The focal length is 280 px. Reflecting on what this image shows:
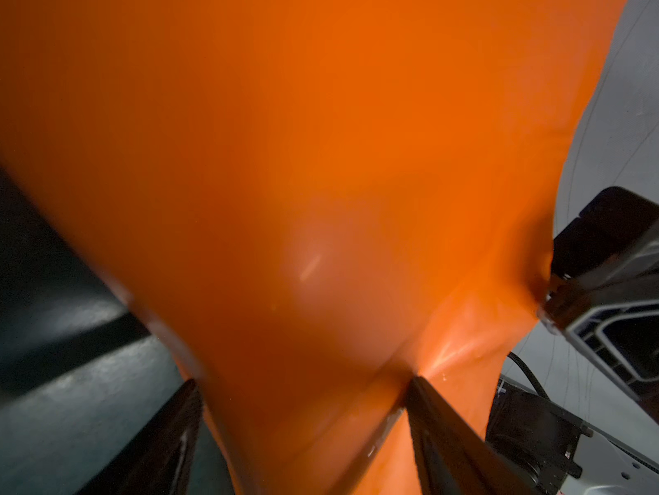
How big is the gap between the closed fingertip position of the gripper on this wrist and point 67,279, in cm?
8.1

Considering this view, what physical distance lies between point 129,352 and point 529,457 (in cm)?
46.6

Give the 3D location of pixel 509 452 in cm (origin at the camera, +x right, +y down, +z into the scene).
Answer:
(23.0, 24.8, 38.6)

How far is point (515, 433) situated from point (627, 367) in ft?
1.178

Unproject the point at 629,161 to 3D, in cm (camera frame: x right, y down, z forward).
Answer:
(46.3, -12.6, 47.3)

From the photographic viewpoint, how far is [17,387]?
0.235 feet

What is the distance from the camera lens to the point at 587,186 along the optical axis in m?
0.522

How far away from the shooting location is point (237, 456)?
0.282 ft

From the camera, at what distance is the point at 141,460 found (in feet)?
0.195

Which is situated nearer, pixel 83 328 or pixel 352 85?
pixel 352 85

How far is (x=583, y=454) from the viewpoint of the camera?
0.350 m

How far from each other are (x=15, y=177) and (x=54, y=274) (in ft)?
0.086

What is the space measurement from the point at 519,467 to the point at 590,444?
81 mm

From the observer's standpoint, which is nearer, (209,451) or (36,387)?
(36,387)

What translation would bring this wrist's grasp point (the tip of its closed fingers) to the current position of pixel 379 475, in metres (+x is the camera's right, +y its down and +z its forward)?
(0.028, 0.032, 0.013)

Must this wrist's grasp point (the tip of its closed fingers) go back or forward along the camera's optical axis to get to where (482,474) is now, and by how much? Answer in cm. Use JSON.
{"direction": "back", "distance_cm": 3.3}

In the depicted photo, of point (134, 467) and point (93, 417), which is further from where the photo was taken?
point (93, 417)

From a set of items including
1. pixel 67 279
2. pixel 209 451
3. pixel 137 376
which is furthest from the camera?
pixel 209 451

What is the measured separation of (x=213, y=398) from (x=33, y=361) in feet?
0.174

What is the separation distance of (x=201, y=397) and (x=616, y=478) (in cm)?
46.6

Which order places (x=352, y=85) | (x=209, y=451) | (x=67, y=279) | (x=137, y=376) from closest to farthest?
1. (x=352, y=85)
2. (x=67, y=279)
3. (x=137, y=376)
4. (x=209, y=451)

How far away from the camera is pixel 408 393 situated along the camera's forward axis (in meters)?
0.096

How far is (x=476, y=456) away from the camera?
0.067 m

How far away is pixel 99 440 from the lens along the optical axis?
0.093 meters

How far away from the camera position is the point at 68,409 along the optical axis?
0.083 m

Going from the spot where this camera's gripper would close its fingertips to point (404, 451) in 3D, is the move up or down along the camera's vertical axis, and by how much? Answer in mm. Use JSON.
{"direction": "down", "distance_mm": 27}

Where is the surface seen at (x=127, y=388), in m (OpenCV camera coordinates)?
(-0.074, 0.048, 0.095)
